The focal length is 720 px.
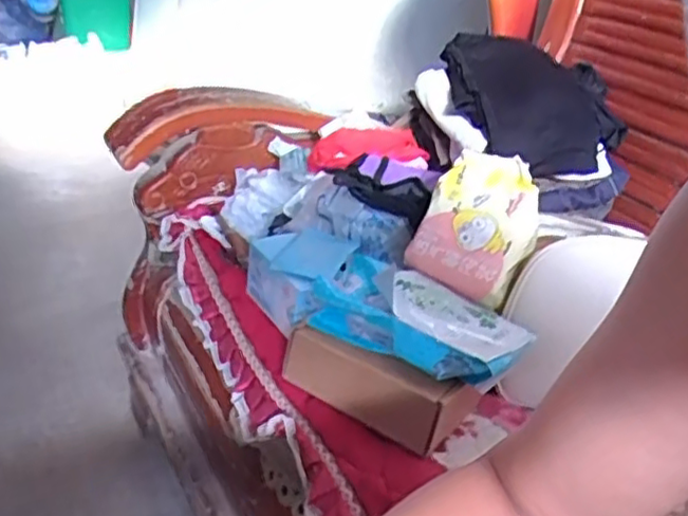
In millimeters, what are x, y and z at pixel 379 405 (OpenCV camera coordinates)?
(35, 143, 697)

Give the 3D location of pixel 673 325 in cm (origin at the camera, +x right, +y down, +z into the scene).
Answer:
(13.1, 2.7, 28.3)

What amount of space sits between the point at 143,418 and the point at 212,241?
38.7 cm

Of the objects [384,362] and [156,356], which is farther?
[156,356]

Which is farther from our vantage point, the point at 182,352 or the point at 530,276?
the point at 182,352

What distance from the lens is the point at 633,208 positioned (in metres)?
1.002

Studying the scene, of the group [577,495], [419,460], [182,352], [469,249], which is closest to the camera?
[577,495]

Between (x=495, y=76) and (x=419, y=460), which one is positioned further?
(x=495, y=76)

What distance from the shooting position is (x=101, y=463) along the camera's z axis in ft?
3.943

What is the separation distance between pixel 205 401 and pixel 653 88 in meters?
0.755

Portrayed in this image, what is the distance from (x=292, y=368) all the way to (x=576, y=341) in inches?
13.54

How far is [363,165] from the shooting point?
38.25 inches

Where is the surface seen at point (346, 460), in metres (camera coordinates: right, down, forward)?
(0.002, 0.190, 0.675)

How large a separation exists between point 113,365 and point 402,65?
3.461 ft

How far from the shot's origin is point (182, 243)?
3.400 feet

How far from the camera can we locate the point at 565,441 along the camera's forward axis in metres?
0.326

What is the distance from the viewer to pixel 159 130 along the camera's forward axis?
1.034 meters

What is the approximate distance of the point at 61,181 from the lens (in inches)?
93.86

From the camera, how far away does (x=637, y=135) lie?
99.2 centimetres

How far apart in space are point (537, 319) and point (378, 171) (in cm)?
28.5

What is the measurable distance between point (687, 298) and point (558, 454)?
0.097 metres

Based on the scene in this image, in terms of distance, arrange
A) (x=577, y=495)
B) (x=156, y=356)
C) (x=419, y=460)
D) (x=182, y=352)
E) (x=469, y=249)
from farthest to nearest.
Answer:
(x=156, y=356) > (x=182, y=352) > (x=469, y=249) > (x=419, y=460) > (x=577, y=495)

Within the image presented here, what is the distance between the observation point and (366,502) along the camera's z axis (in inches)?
25.81
